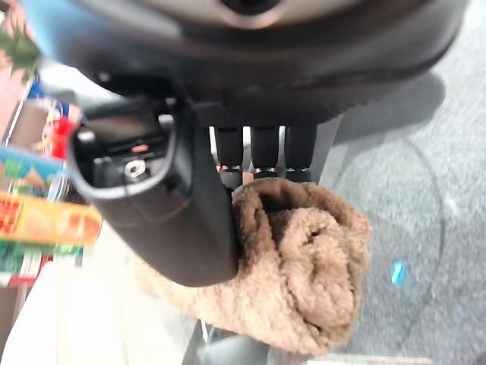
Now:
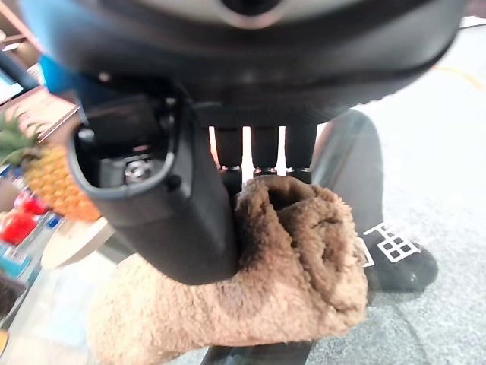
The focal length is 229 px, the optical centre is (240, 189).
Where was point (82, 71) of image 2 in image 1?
on the gripper
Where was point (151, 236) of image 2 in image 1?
on the gripper
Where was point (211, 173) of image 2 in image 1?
on the gripper
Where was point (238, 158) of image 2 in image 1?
on the gripper
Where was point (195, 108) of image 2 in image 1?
on the gripper
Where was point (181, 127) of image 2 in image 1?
on the gripper
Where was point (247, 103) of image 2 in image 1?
on the gripper
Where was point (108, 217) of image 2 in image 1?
on the gripper
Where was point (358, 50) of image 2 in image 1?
on the gripper
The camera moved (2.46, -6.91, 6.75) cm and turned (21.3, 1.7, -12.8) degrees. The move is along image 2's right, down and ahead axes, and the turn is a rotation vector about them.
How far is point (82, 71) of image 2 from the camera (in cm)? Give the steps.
Same point in image 1: it moves with the camera, so can't triangulate
Estimated depth ≈ 5.3 cm
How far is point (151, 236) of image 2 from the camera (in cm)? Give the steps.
Same point in image 1: it moves with the camera, so can't triangulate
Estimated depth ≈ 6.6 cm
